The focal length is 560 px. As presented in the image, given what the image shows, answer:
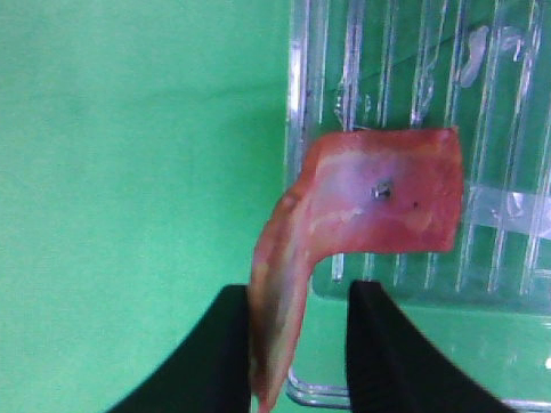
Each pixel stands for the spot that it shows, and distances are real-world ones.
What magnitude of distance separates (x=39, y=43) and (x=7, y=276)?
87 millimetres

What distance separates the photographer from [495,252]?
0.636 feet

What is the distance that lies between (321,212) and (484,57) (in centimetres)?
7.1

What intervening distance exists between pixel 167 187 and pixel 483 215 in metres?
0.11

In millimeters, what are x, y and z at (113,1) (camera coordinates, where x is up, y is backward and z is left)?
(65, -179, 51)

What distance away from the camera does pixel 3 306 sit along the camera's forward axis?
0.22m

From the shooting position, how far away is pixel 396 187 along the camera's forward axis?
0.19 m

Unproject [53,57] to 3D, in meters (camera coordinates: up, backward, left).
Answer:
(0.049, -0.187, 0.073)

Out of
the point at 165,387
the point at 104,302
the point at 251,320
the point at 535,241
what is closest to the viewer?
the point at 165,387

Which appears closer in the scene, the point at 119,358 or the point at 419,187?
the point at 419,187

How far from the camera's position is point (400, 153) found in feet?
0.60

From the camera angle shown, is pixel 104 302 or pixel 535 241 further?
pixel 104 302

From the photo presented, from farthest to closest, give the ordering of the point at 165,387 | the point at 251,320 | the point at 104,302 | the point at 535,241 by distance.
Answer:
the point at 104,302 → the point at 535,241 → the point at 251,320 → the point at 165,387

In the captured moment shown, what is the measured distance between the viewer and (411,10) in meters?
0.17

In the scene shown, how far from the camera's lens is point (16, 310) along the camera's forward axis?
219 millimetres

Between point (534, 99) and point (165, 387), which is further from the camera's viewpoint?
point (534, 99)

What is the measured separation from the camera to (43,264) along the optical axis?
0.695ft

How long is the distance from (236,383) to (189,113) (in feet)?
0.36

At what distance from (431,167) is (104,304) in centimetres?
12.9

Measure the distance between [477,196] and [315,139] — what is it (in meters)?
0.06

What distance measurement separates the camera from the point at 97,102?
0.624 ft

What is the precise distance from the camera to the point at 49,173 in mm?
200

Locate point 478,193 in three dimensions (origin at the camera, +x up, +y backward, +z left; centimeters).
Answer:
(0.4, -18.7, -6.8)
